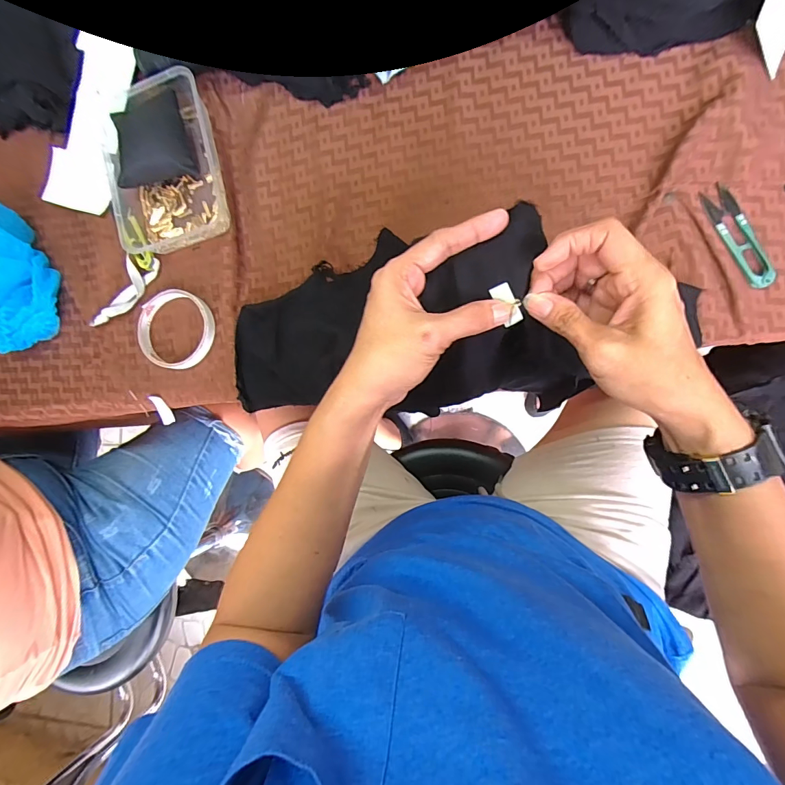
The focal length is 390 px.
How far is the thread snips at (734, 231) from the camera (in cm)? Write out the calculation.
Edges: (715, 184), (773, 284)
Actual span ≈ 10.5 cm
Apparent span = sqrt((773 - 715)^2 + (284 - 184)^2) = 116 px
Distance = focal length * actual span / apparent span = 390 * 10.5 / 116 = 35.3 cm
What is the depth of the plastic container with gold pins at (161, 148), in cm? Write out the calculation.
Edges: (142, 79), (180, 250)
Actual span ≈ 19.1 cm
Apparent span = sqrt((180 - 142)^2 + (250 - 79)^2) = 175 px
Distance = focal length * actual span / apparent span = 390 * 19.1 / 175 = 42.6 cm
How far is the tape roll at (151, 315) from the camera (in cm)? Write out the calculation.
Edges: (174, 288), (174, 370)
Actual span ≈ 8.9 cm
Apparent span = 370 - 288 = 82 px
Distance = focal length * actual span / apparent span = 390 * 8.9 / 82 = 42.3 cm
